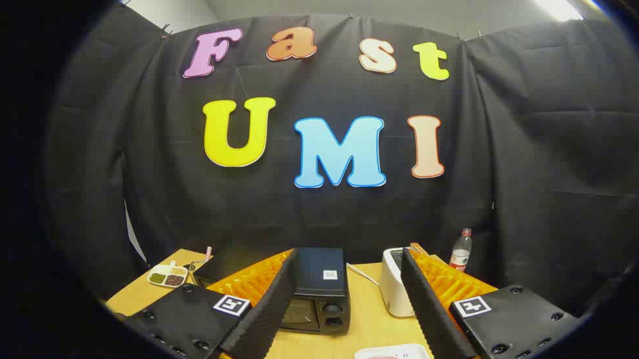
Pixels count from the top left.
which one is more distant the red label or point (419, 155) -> point (419, 155)
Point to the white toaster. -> (394, 291)
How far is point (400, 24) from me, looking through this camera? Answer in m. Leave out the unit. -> 0.761
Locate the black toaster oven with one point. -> (319, 291)
